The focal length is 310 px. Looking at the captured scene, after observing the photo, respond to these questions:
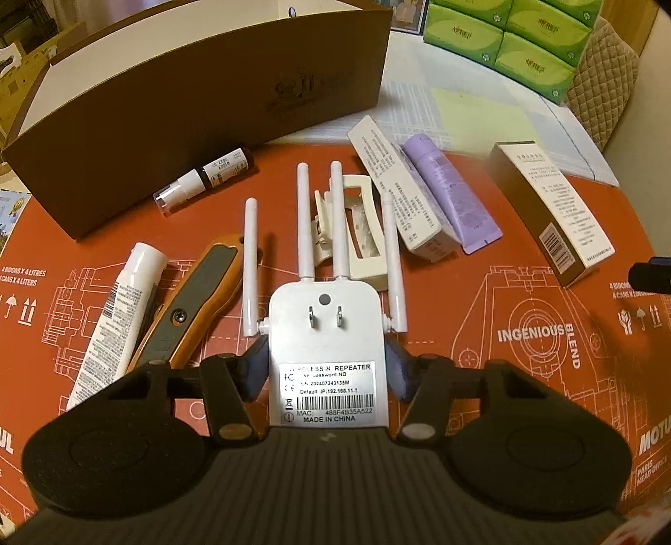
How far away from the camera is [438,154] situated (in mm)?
242

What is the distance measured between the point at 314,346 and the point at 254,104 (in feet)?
0.650

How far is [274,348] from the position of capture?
0.139 metres

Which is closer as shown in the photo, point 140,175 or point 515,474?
point 515,474

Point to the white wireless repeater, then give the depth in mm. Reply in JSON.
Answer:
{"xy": [324, 335], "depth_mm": 141}

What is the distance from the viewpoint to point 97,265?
8.15 inches

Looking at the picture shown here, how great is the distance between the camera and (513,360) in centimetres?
18.1

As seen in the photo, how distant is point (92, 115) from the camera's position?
0.147 metres

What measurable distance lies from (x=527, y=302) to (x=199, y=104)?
289 mm

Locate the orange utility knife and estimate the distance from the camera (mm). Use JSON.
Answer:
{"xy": [201, 302], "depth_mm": 177}

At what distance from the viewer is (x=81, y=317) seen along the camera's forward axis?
18.4 centimetres

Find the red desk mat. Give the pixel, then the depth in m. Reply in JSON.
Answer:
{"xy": [524, 335], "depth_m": 0.190}

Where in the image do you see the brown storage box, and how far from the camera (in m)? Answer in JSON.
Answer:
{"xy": [201, 105], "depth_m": 0.199}

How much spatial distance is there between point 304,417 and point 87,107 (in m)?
0.227

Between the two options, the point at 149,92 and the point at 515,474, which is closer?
the point at 515,474

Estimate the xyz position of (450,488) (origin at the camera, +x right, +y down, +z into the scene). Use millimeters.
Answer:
(22, 40, 43)

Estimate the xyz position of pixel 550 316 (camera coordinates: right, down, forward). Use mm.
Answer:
(174, 39, 197)

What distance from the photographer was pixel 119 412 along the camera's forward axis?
57 mm

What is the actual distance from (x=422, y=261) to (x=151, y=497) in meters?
0.211

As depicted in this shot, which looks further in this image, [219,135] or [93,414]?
[219,135]

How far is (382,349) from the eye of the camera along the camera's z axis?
5.46 inches
